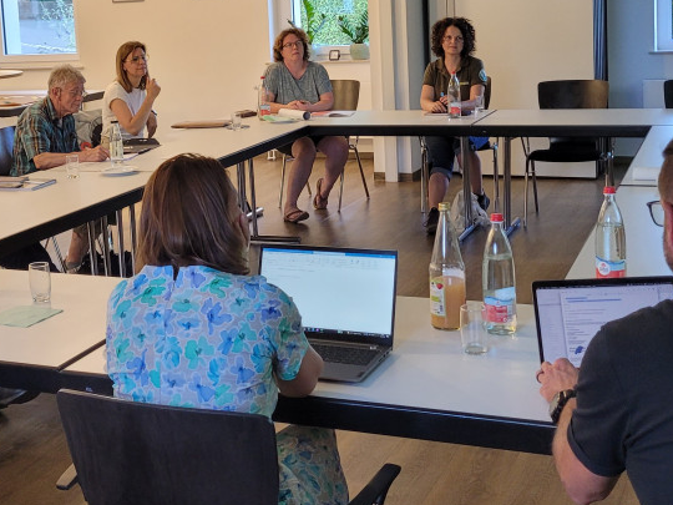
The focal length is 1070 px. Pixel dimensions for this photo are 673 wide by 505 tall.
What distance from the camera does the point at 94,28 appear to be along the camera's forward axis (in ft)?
31.2

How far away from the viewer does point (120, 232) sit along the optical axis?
15.6ft

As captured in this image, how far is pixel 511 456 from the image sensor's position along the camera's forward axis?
3.50m

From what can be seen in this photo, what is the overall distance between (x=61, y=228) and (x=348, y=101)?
373cm

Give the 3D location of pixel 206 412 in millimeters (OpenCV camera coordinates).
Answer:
(-201, 243, 1655)

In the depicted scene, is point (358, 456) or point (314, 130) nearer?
point (358, 456)

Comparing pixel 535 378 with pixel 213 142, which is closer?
pixel 535 378

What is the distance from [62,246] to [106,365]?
4.24 metres

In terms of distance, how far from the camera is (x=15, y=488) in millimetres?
3249

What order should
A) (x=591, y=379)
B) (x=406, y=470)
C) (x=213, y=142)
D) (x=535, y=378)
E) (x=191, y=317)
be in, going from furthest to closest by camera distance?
(x=213, y=142) → (x=406, y=470) → (x=535, y=378) → (x=191, y=317) → (x=591, y=379)

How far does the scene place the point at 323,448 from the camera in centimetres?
214

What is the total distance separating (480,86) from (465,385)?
4339mm

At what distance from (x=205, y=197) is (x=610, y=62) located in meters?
6.93

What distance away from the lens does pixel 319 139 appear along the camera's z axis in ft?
21.6

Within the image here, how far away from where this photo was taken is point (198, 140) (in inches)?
218

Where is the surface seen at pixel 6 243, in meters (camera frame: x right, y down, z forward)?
(-1.08, -0.02, 3.41)

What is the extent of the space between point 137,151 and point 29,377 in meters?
3.08

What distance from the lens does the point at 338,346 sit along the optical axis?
2304 millimetres

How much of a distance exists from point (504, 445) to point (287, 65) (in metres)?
4.98

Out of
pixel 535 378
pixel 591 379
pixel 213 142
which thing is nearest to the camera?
pixel 591 379

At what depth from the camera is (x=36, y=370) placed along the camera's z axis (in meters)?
2.28

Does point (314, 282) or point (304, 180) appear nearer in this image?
point (314, 282)

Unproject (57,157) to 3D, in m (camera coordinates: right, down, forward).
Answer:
(-1.31, -0.44, 4.91)
